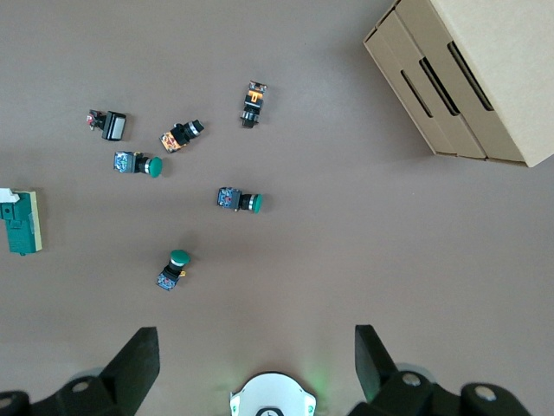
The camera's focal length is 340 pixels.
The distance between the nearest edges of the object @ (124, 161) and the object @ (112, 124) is 1.9 cm.
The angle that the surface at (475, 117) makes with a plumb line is 0°.
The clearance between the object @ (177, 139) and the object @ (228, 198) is 9.8 cm.
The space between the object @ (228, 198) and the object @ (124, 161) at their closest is 11.4 cm.
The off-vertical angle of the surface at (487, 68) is 90°.
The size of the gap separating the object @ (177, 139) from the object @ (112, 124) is 7.2 cm.
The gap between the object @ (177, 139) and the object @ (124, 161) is 2.4 cm.
